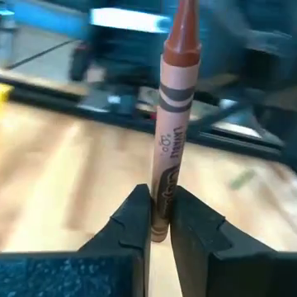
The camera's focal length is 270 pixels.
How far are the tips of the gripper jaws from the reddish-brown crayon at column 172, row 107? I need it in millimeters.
49
